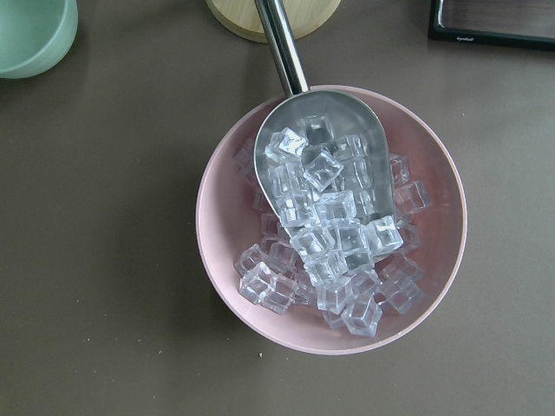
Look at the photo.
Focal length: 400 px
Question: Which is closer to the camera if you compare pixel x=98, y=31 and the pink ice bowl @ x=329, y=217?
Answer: The pink ice bowl @ x=329, y=217

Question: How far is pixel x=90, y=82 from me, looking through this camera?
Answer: 416 mm

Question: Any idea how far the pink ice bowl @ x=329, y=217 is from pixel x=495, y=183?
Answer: 194 mm

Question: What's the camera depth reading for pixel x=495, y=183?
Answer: 384 mm

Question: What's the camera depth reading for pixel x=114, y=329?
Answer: 393 mm

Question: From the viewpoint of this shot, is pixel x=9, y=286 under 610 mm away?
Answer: Yes

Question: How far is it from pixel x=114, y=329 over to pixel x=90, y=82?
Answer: 253 mm

